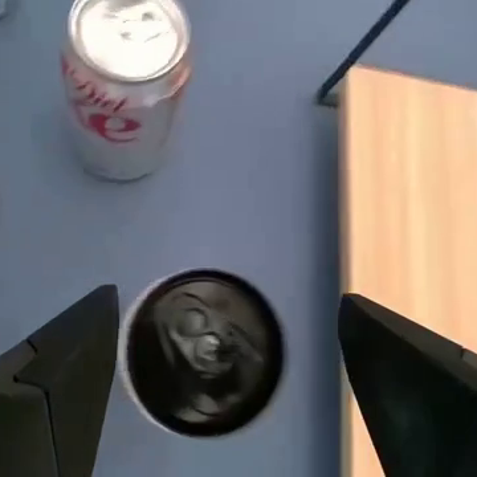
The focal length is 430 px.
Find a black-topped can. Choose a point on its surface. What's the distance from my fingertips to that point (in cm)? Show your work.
Where the fingertips would meet: at (237, 313), depth ~ 10.9 cm
Black-topped can: at (199, 335), depth ~ 15.1 cm
Forward = object depth - fingertip depth = 15.1 - 10.9 = 4.2 cm
Right of the fingertips ~ -0.9 cm
Down from the fingertips ~ 1.5 cm
Straight-line distance = sqrt(forward**2 + right**2 + down**2) = sqrt(4.2**2 + (-0.9)**2 + 1.5**2) = 4.5 cm
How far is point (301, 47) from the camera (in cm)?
36.4
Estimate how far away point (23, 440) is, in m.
0.056
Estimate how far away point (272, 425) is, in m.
0.289
